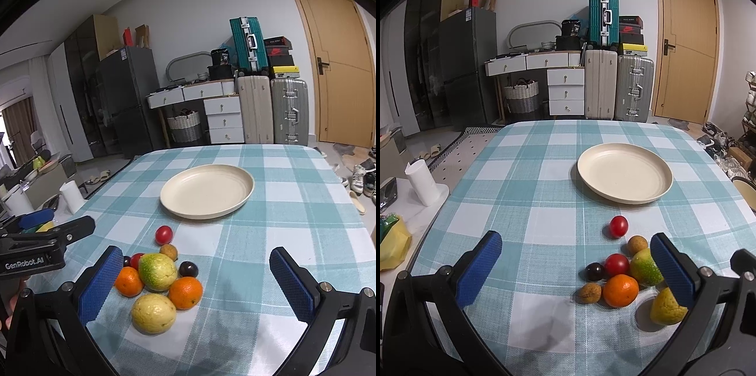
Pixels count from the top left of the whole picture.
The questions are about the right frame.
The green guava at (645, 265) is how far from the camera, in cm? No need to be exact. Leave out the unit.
18
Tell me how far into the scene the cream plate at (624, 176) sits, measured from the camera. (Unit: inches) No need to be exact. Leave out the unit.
15
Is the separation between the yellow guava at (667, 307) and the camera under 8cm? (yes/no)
No.
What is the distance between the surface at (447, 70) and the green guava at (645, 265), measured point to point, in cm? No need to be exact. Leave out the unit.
256
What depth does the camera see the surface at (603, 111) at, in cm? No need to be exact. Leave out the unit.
172
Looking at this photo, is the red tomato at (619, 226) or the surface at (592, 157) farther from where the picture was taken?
surface at (592, 157)
